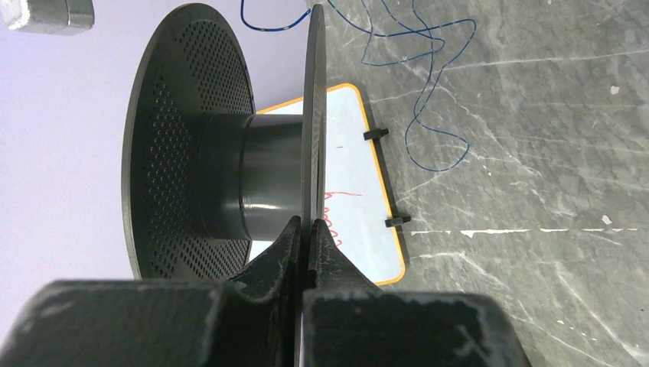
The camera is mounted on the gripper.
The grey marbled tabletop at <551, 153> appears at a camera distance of 32.3 cm.
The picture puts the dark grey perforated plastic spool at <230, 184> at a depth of 16.0 cm.
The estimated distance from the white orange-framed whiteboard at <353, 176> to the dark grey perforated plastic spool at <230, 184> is 42.2 cm.
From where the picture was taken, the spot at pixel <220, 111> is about 18.3 cm away.
